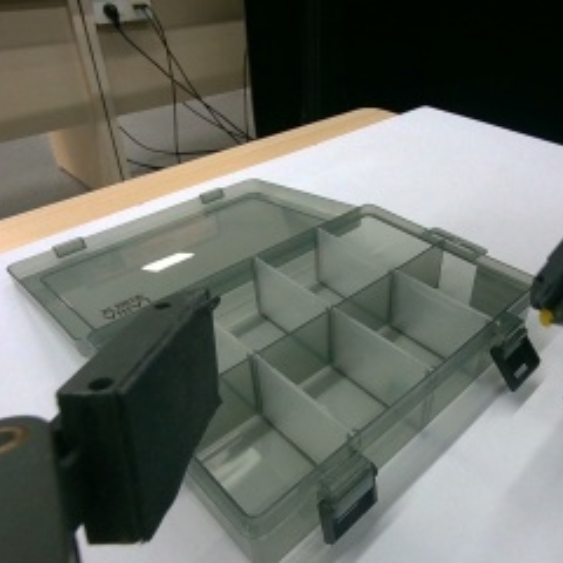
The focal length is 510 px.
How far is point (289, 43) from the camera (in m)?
1.41
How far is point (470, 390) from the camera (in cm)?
27.2
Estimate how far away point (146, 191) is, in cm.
49.1
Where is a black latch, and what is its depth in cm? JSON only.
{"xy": [348, 496], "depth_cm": 19.1}
